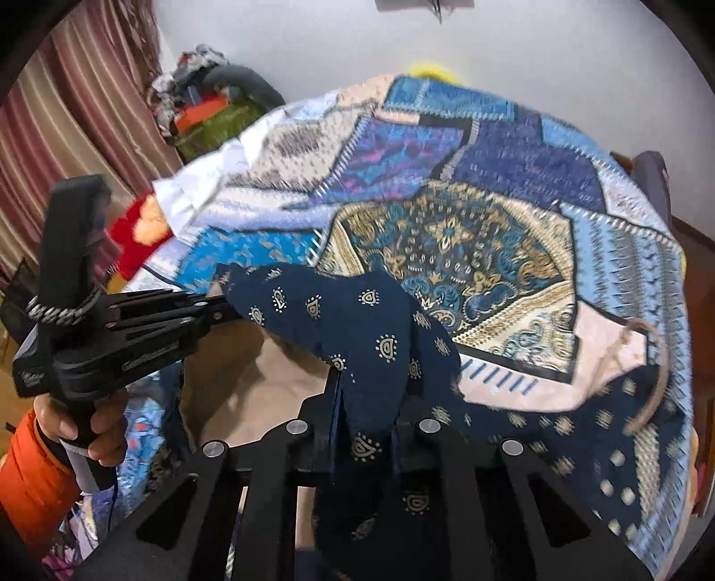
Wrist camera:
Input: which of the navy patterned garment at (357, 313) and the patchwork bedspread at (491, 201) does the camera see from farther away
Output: the patchwork bedspread
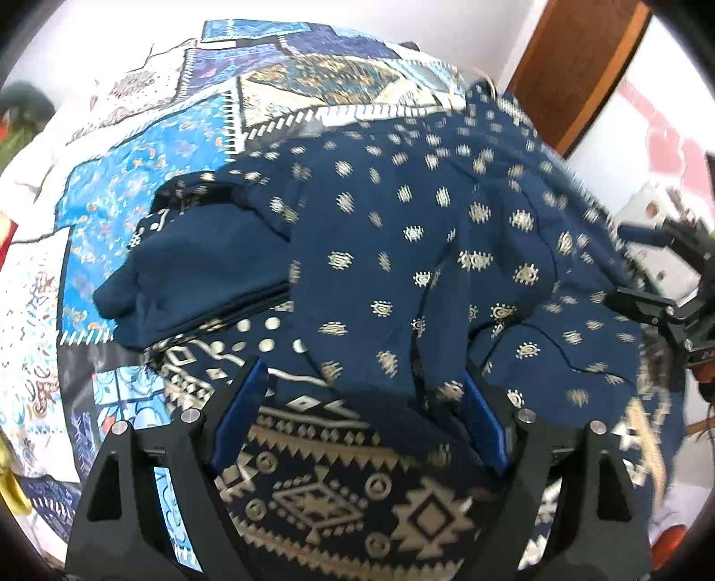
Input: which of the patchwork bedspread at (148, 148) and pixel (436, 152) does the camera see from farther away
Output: the patchwork bedspread at (148, 148)
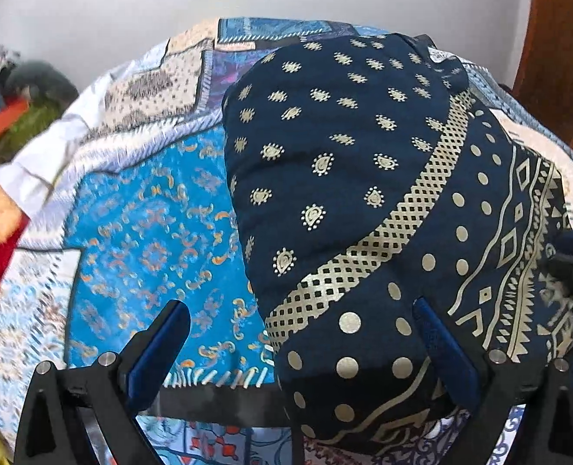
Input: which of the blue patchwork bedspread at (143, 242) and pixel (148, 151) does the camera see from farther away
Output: pixel (148, 151)
